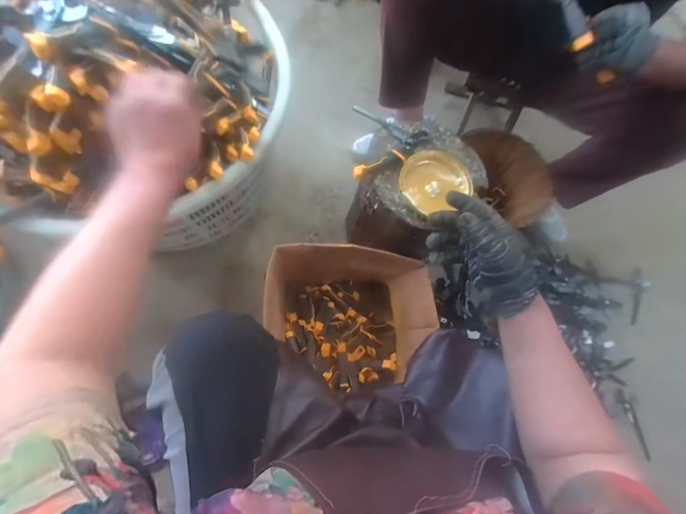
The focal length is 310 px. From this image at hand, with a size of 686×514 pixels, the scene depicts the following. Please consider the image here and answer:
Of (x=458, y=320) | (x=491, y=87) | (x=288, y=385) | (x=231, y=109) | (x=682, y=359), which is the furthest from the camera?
(x=682, y=359)

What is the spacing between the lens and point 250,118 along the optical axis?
21.67 inches

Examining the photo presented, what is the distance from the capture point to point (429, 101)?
3.636 ft

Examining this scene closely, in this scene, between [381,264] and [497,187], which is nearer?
[381,264]

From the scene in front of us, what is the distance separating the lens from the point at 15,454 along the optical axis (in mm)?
170

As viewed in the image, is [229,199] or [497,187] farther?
[497,187]

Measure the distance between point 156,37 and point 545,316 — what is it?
0.649m

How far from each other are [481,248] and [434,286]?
1.556ft

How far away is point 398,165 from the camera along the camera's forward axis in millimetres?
543

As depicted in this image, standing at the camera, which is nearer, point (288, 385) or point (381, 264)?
point (288, 385)

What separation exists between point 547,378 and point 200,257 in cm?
71.9

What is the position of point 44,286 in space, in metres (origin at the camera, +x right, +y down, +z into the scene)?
(-0.240, 0.023, 0.247)

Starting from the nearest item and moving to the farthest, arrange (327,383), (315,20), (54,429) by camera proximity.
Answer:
(54,429), (327,383), (315,20)

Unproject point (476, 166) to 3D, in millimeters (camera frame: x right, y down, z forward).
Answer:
(250, -170, 574)

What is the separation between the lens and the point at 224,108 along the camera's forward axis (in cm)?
54.0

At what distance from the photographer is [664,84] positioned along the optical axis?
66.5cm

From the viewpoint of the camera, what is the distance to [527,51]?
0.698 metres

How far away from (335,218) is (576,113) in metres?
0.677

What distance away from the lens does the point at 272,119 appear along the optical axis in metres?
0.590

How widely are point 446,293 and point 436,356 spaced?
271mm

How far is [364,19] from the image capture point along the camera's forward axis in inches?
45.43

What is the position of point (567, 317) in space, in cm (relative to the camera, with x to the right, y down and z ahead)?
(56.6, 15.3, 77.3)

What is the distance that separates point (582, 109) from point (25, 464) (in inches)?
42.78
